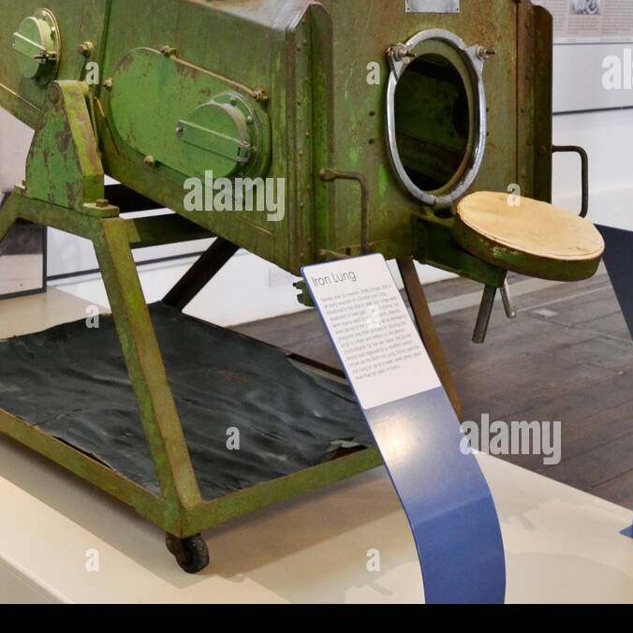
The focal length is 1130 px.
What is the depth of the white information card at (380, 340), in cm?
229.1
